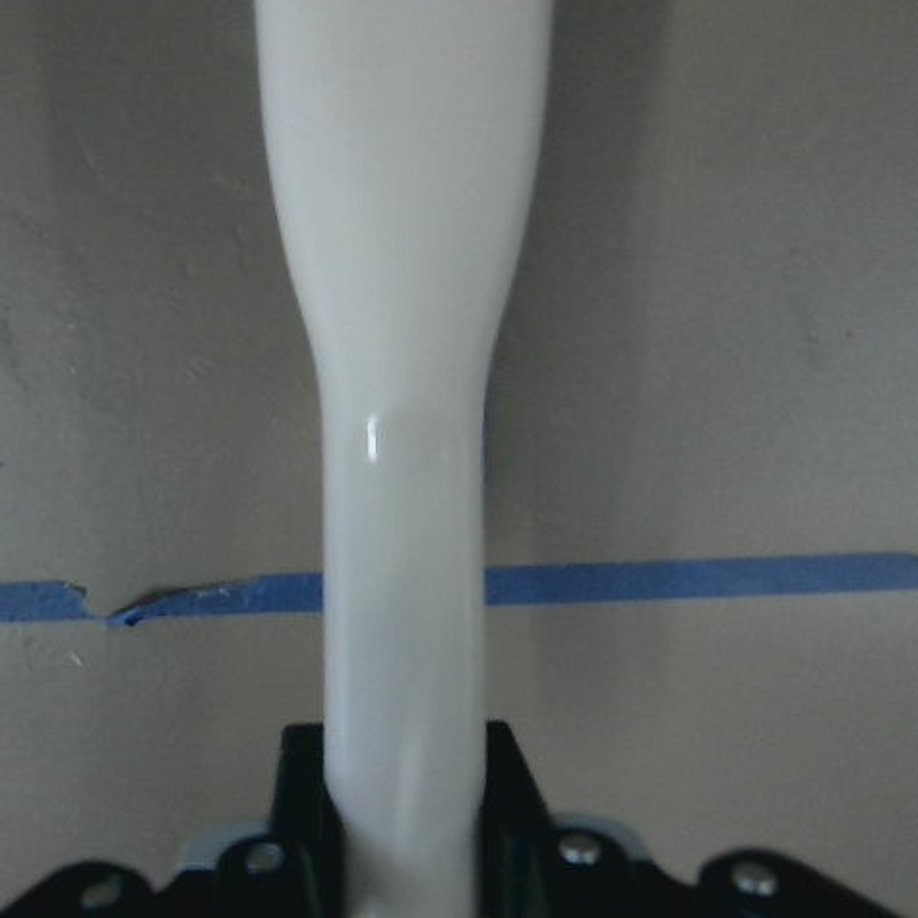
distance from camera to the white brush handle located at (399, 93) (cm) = 11.2
